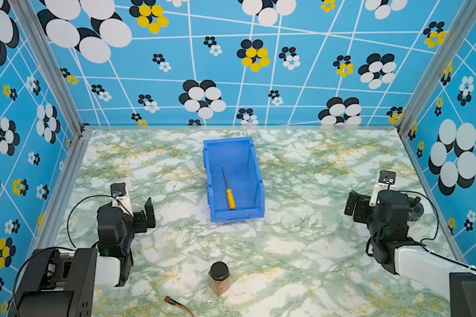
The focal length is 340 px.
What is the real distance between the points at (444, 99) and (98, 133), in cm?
114.2
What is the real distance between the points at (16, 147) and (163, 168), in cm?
41.9
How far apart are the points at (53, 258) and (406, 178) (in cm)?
101.9
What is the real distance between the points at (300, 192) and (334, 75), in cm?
39.4
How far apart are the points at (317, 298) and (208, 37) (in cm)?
77.4
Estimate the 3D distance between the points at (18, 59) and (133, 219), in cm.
53.9
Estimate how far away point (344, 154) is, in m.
1.15
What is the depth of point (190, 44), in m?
1.02
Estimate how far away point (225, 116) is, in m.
1.22
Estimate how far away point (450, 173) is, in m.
1.02
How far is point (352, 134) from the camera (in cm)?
120.2
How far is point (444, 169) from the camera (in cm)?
104.3
